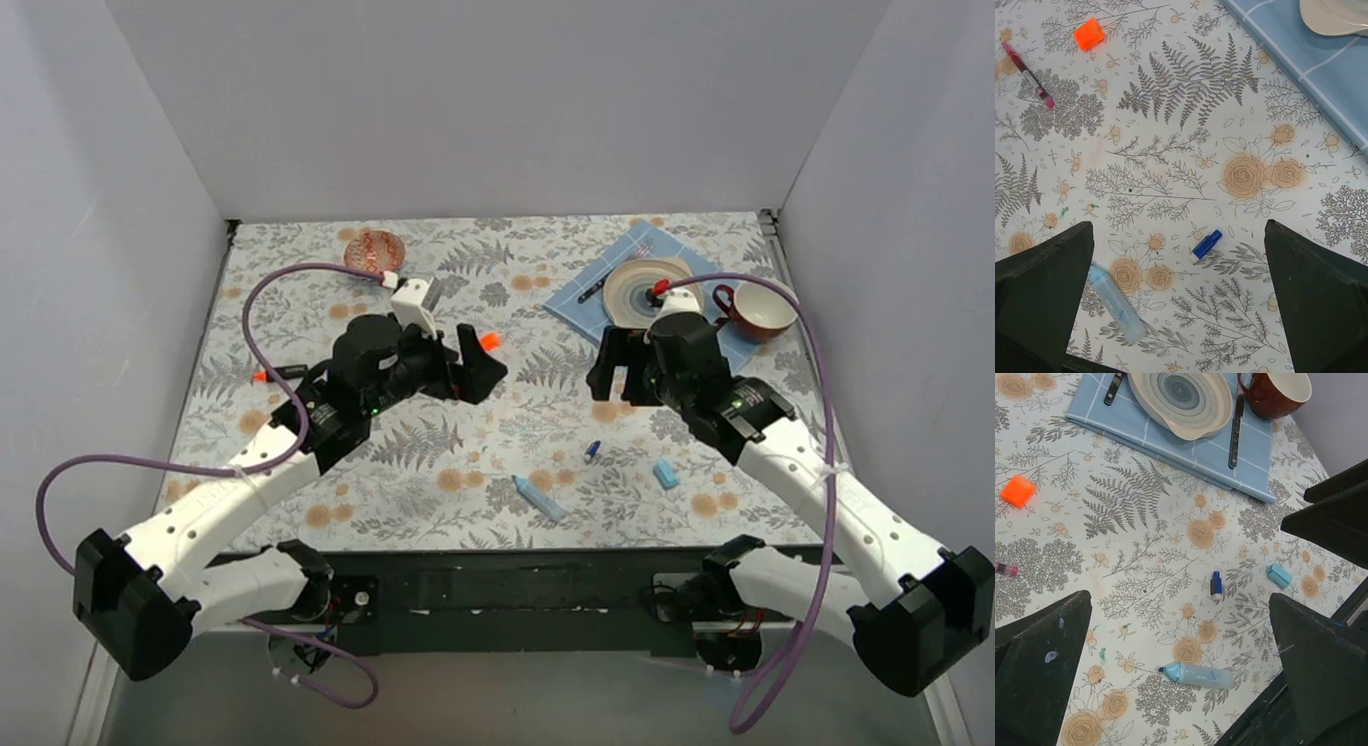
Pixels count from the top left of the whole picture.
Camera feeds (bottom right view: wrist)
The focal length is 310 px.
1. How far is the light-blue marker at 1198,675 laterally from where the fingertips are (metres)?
Right 0.020m
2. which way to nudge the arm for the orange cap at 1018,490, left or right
Left
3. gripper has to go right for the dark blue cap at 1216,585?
Yes
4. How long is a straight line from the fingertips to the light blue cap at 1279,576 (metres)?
About 0.361m
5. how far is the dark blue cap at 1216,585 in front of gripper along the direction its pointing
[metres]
About 0.165m
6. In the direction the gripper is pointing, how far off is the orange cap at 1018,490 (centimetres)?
About 19.8cm
